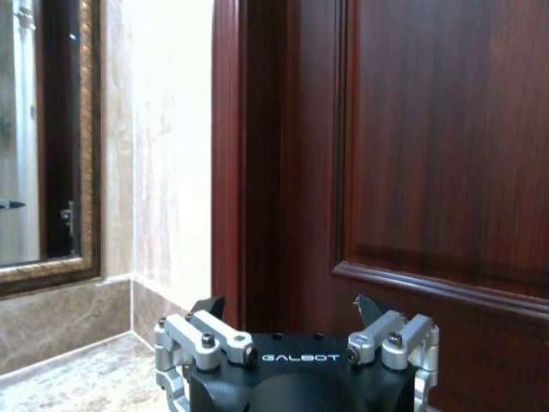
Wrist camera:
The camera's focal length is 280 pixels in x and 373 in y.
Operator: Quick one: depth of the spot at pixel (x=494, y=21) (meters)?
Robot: About 0.344 m
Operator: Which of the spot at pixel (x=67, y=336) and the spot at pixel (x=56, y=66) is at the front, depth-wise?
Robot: The spot at pixel (x=67, y=336)
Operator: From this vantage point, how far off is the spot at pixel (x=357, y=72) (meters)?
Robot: About 0.463 m
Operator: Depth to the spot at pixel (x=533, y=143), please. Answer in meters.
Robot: About 0.322 m
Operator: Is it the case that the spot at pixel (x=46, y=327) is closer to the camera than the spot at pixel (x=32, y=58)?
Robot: Yep
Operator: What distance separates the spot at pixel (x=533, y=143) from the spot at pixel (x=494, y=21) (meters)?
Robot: About 0.124 m
